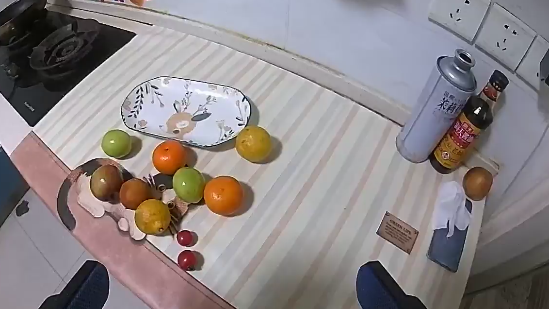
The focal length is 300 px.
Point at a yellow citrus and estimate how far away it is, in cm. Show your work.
Pixel: (253, 144)
Edge pixels: (237, 135), (273, 153)
Apparent span = √((273 - 237)² + (153 - 135)²) = 40 px
Physical span ≈ 6.9 cm
Depth = focal length · physical span / apparent span = 300 · 6.9 / 40 = 51.8 cm
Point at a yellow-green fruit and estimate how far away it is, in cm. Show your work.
Pixel: (152, 216)
Edge pixels: (152, 198), (152, 234)
Apparent span = 234 - 198 = 36 px
Physical span ≈ 5.7 cm
Depth = focal length · physical span / apparent span = 300 · 5.7 / 36 = 47.5 cm
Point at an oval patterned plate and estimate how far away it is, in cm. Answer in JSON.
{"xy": [186, 110], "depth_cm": 61.4}
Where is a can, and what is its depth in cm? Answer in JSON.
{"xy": [434, 107], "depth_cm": 40.0}
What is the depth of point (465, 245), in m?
0.430
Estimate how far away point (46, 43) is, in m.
0.769
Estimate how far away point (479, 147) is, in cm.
46.6
